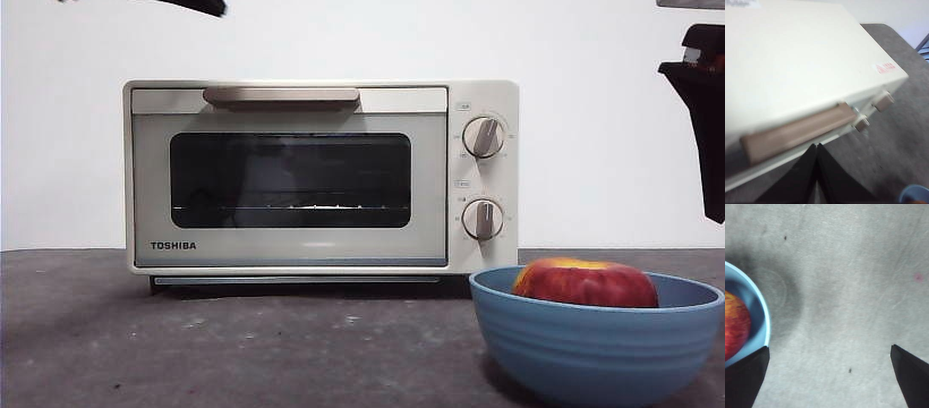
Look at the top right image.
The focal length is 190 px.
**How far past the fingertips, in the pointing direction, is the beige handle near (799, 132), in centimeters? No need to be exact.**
7 centimeters.

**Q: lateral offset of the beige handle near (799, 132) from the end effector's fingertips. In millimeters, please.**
Left 19 millimeters.

